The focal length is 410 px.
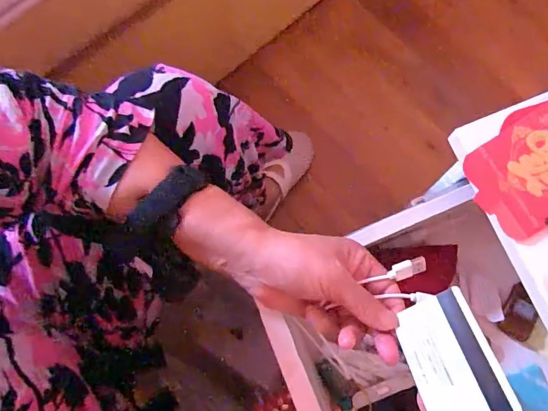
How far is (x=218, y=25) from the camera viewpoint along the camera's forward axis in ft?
2.261

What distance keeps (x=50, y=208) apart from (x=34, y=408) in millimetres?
149

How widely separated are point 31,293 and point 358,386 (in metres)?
0.339

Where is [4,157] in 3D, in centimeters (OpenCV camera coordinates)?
(-18.0, -3.2, 30.6)

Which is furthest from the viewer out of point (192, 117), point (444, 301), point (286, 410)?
point (286, 410)

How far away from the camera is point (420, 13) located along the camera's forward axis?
3.261 feet

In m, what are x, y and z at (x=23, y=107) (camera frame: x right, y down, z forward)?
(-0.178, -0.071, 0.325)

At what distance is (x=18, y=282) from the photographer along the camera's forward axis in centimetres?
42.2

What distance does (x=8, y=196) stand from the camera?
0.316 m

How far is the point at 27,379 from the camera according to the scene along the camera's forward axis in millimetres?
332

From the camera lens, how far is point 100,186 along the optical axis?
0.327 m

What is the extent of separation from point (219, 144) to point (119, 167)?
129mm

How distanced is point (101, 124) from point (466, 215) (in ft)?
1.250

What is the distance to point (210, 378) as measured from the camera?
25.74 inches

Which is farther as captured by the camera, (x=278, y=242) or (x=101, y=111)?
(x=101, y=111)

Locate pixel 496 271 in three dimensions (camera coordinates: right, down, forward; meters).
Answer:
(0.250, 0.074, 0.435)

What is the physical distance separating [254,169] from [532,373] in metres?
0.429

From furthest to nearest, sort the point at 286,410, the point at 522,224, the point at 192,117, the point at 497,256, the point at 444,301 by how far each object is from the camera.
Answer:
1. the point at 286,410
2. the point at 497,256
3. the point at 192,117
4. the point at 522,224
5. the point at 444,301

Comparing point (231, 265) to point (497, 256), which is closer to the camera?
point (231, 265)

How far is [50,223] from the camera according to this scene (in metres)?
0.403

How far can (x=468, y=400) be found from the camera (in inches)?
10.01

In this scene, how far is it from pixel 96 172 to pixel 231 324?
1.407 ft

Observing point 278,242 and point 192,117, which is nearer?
point 278,242
